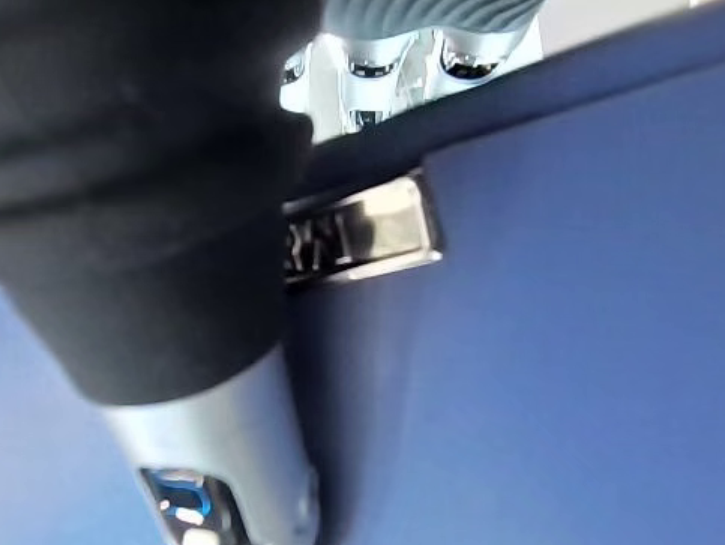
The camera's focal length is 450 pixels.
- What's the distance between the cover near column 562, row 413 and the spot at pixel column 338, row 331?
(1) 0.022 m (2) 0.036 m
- (2)
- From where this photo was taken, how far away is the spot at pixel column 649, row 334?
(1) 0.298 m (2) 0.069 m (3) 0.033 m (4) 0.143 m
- (2)
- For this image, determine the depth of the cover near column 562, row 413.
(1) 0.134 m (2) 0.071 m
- (2)
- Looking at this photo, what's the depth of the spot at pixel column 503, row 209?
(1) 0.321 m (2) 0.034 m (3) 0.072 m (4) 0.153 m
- (3)
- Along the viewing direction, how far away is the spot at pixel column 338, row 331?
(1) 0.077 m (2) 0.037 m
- (1)
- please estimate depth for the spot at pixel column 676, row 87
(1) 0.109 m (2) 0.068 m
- (2)
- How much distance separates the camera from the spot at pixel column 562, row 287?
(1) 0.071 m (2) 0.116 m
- (1)
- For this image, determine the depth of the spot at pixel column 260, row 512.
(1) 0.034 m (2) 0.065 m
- (2)
